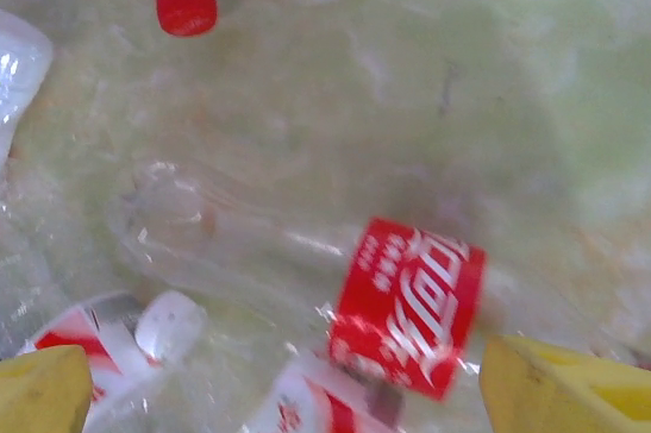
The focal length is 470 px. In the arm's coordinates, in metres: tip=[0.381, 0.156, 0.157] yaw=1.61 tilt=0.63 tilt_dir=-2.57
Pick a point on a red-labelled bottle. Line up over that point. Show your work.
Red-labelled bottle: at (408, 300)
Where the gripper would land: (361, 303)
Offset right in the image ≈ 0.016 m
Offset up in the image ≈ 0.001 m
Image right, in the arm's axes = (cos(yaw), sin(yaw)) = (cos(1.61), sin(1.61)) = (-0.039, 0.999)
Image up, in the arm's axes = (-sin(yaw), cos(yaw)) = (-0.999, -0.039)
Move = offset right × image right + offset up × image up = 0.016 × (-0.039, 0.999) + 0.001 × (-0.999, -0.039) = (-0.002, 0.016) m
Goal = tip + move = (0.381, 0.156) + (-0.002, 0.016) = (0.379, 0.172) m
Length of the move = √((-0.002)² + 0.016²) = 0.016 m
Lined up already (within 0.02 m)? 0.016 < 0.02, so yes
